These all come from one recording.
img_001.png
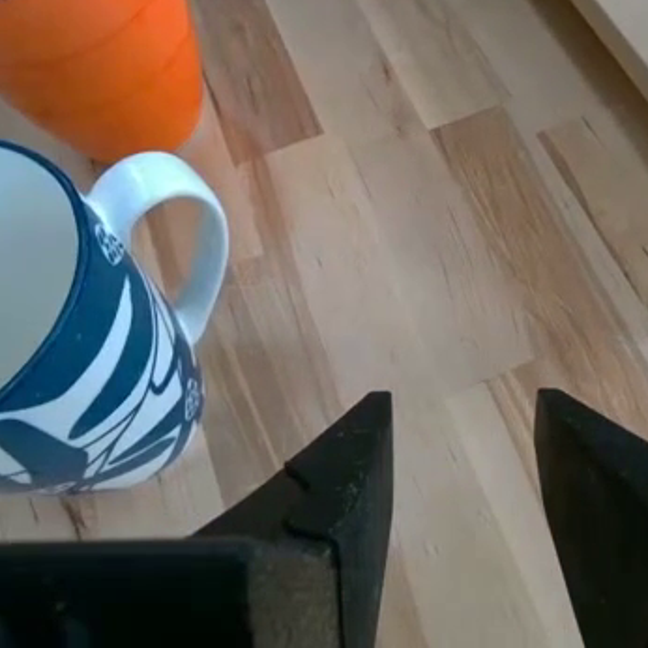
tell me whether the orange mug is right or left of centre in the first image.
left
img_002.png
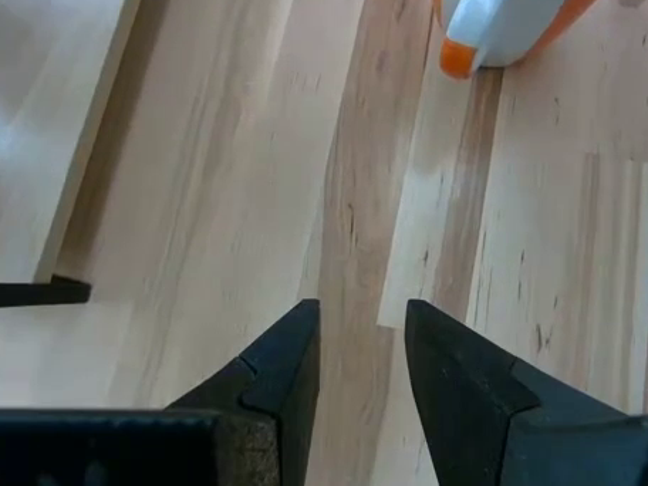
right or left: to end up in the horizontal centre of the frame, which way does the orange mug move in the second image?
left
